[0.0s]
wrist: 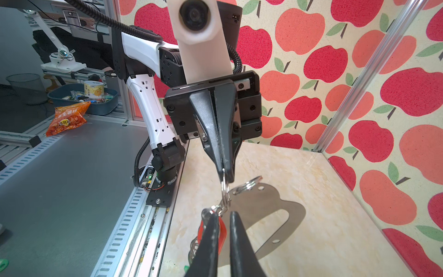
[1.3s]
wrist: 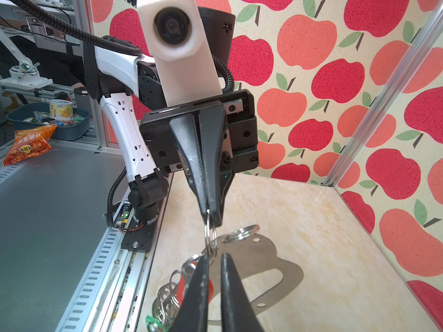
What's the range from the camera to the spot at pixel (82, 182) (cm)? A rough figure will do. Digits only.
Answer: 57
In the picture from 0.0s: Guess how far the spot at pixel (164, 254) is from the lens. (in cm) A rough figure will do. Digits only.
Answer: 37
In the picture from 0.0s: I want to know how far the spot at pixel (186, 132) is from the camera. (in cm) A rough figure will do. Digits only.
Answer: 18
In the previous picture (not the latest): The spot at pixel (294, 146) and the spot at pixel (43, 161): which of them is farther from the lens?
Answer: spot at pixel (294, 146)
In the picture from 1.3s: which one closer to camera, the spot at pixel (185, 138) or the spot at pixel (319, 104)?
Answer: spot at pixel (185, 138)
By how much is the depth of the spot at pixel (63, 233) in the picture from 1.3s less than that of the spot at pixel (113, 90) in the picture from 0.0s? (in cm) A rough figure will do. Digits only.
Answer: 36
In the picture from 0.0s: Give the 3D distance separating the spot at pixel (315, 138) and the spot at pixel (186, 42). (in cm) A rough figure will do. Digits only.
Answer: 93
